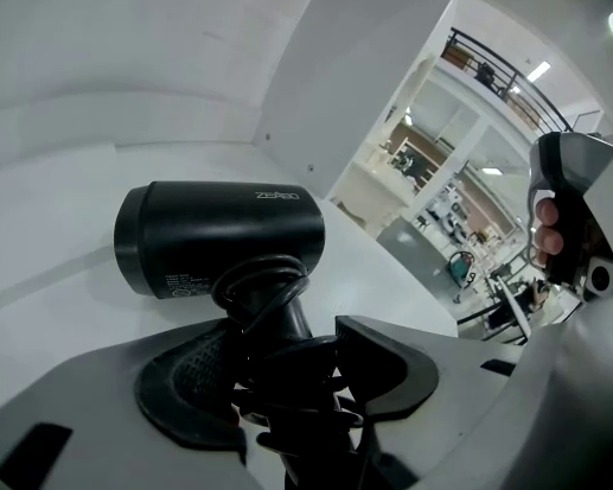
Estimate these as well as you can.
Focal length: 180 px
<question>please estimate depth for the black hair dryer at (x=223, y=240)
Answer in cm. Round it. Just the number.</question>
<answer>9</answer>
